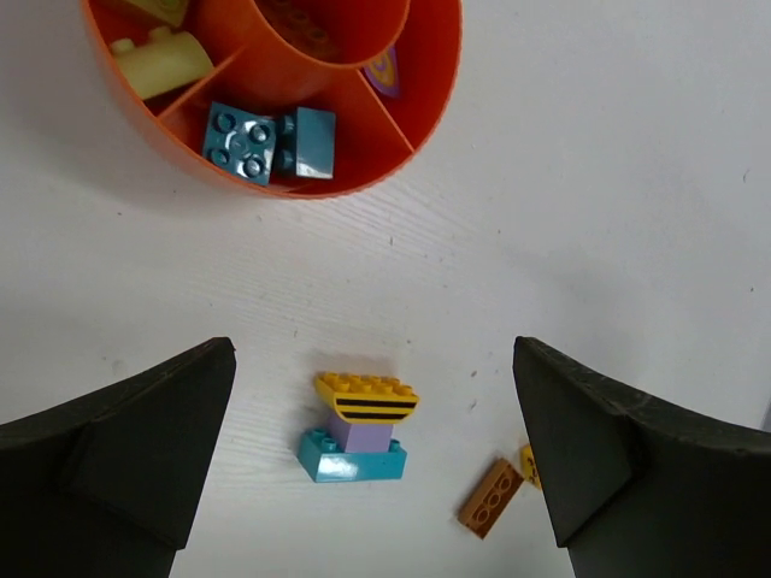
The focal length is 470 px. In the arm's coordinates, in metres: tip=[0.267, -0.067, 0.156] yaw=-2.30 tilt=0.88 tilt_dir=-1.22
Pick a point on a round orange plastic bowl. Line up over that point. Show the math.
Round orange plastic bowl: pixel (260, 75)
Where the gripper would land: (253, 293)
Offset right in the image ~ -0.015 m
Offset up in the image ~ 0.096 m
Image right, in the arm's axes = (cos(yaw), sin(yaw)) = (cos(-2.30), sin(-2.30)) = (-0.666, -0.746)
Image up, in the arm's axes = (-sin(yaw), cos(yaw)) = (0.746, -0.666)
Move = offset right * image right + offset up * image up = -0.015 * (-0.666, -0.746) + 0.096 * (0.746, -0.666) = (0.082, -0.053) m
New position = tip + move = (0.267, -0.067) + (0.082, -0.053) = (0.349, -0.120) m
Length of the move = sqrt(0.082**2 + (-0.053)**2) = 0.098 m
Already lined up (within 0.02 m)? 0.098 >= 0.02, so no
